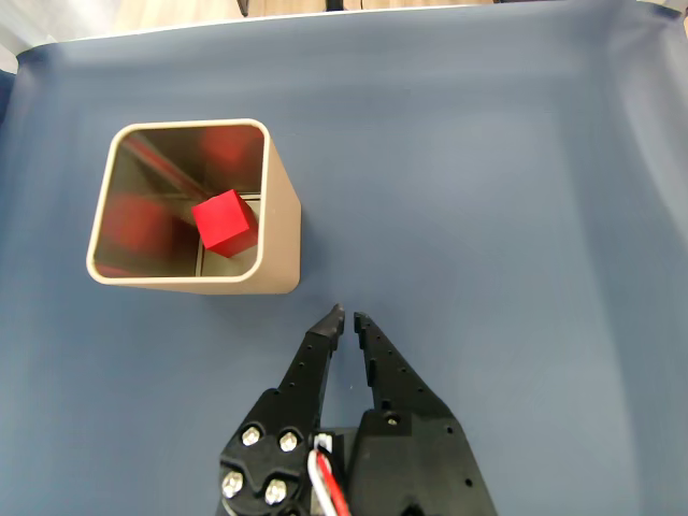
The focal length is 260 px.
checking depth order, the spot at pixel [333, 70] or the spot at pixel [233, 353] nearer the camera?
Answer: The spot at pixel [233, 353] is in front.
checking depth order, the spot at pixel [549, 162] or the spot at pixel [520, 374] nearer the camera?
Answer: The spot at pixel [520, 374] is in front.
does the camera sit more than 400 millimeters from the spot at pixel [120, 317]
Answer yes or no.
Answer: no
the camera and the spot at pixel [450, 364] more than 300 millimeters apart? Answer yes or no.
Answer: no
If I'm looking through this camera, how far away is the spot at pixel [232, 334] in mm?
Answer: About 189 millimeters.
